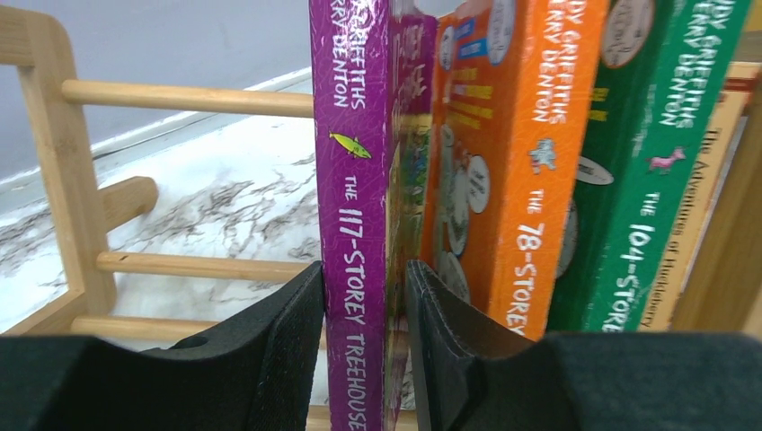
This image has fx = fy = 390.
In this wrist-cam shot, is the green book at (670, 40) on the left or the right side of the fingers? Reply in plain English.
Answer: From the hand's current position, the green book at (670, 40) is to the right.
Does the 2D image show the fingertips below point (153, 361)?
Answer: No.
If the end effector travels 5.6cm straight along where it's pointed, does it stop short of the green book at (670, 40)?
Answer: No
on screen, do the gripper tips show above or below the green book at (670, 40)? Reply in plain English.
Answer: The gripper tips appear below the green book at (670, 40) in the image.
